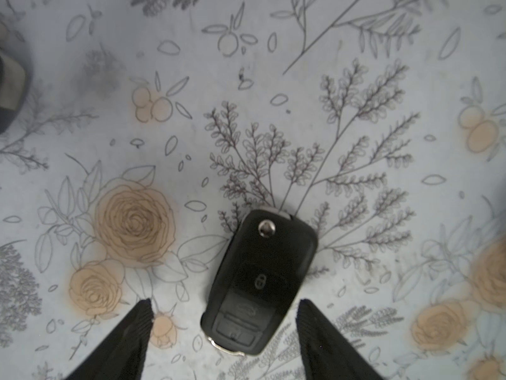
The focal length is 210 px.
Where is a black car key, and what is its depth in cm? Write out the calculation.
Position in the image: (272, 248)
Opposite edges: (220, 266), (293, 299)
Size in pixels = √((293 − 220)² + (299 − 266)²) = 80 px
Actual size ≈ 3.3 cm
Distance = focal length × actual size ÷ size in pixels = 210 × 3.3 ÷ 80 = 8.7 cm
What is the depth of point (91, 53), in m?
0.088
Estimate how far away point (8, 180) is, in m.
0.099
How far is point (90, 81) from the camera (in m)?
0.090
